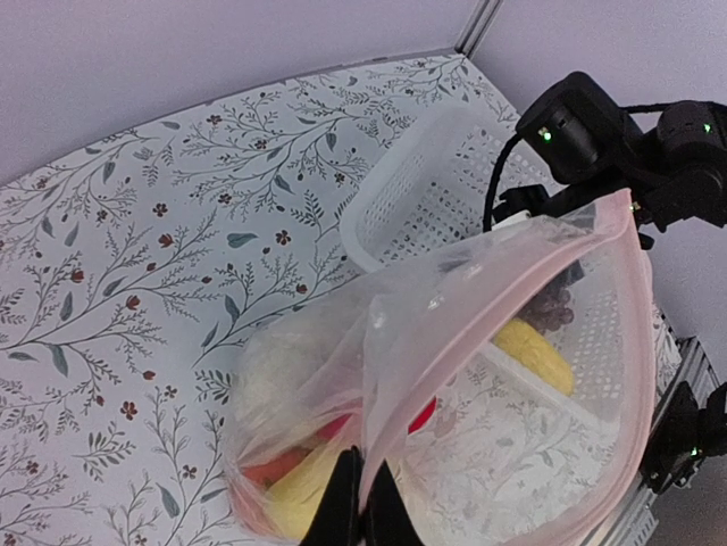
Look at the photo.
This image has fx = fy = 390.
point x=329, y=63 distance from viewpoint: 54.9 centimeters
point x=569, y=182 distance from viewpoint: 26.2 centimeters
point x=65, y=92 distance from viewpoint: 31.5 centimeters
